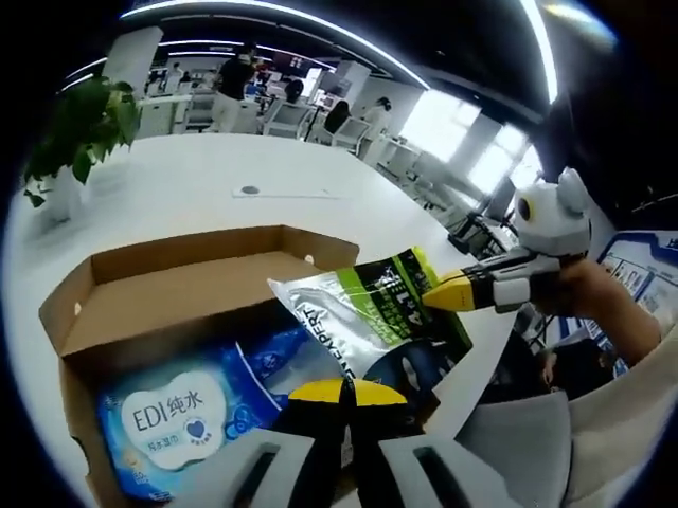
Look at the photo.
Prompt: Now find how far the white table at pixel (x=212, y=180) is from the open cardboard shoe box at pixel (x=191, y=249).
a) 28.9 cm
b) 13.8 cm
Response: a)

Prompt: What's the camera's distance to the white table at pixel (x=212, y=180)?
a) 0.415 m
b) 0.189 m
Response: a)

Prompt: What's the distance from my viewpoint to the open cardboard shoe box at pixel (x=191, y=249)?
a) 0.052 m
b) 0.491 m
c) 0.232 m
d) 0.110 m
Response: c)

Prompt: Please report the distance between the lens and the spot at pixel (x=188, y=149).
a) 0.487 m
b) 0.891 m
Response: a)

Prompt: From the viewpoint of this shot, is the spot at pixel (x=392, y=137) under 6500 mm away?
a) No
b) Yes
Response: b)

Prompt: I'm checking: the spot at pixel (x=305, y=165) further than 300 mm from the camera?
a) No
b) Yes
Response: b)

